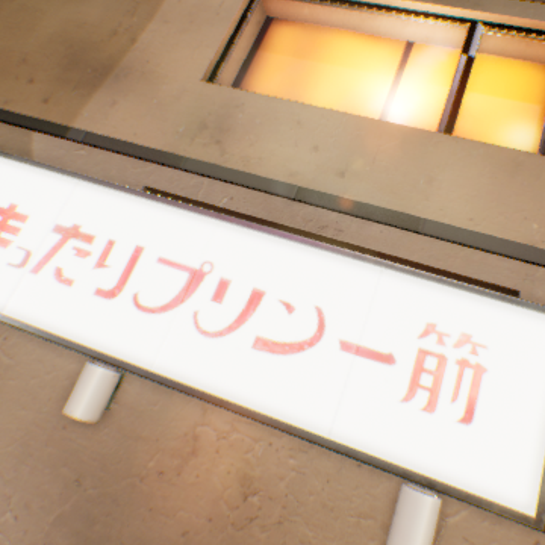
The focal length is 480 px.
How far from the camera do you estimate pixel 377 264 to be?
13.2 ft

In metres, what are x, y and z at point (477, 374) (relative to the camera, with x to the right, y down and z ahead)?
(1.56, 0.76, 3.58)

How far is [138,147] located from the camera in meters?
5.27

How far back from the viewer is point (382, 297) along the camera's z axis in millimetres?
3927

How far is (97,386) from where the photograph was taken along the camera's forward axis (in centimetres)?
409

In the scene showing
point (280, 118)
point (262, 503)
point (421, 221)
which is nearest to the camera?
point (262, 503)

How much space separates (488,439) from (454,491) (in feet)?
1.39

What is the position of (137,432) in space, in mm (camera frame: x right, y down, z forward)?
(-1085, 1295, 4312)

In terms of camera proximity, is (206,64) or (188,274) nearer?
(188,274)

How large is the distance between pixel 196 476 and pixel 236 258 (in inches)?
69.6

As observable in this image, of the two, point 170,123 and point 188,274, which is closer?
point 188,274

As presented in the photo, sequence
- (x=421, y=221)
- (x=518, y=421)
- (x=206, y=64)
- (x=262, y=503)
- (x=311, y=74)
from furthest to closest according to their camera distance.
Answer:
(x=311, y=74) → (x=206, y=64) → (x=421, y=221) → (x=262, y=503) → (x=518, y=421)

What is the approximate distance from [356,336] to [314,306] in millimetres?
431

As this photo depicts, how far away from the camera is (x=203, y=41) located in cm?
557

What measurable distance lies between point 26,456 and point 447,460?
3.42m

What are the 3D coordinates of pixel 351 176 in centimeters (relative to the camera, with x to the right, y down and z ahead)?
(79, -94, 459)

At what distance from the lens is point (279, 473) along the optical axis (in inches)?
155

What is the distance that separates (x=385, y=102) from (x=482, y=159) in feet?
5.24

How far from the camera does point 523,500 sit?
3275mm

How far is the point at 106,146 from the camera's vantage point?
5.37 meters

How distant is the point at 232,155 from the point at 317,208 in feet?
3.62

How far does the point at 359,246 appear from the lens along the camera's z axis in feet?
14.3

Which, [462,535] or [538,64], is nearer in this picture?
[462,535]
